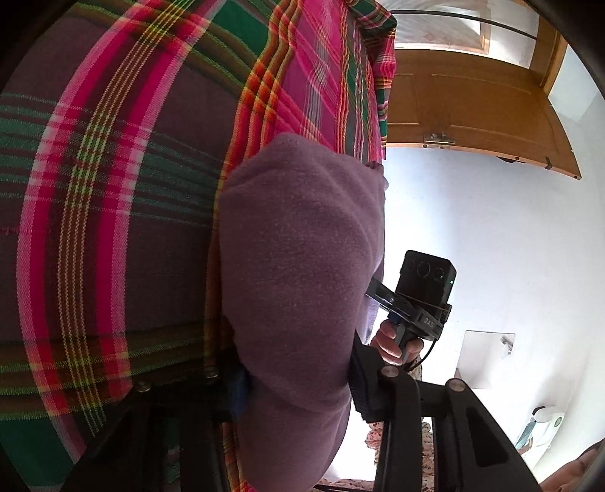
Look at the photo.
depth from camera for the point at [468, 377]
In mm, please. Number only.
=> 1157
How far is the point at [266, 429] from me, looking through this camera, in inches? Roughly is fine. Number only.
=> 4
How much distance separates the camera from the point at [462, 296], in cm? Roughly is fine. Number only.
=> 121
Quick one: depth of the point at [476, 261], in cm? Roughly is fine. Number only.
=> 115
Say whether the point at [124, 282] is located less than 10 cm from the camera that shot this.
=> yes
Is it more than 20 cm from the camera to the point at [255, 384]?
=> no
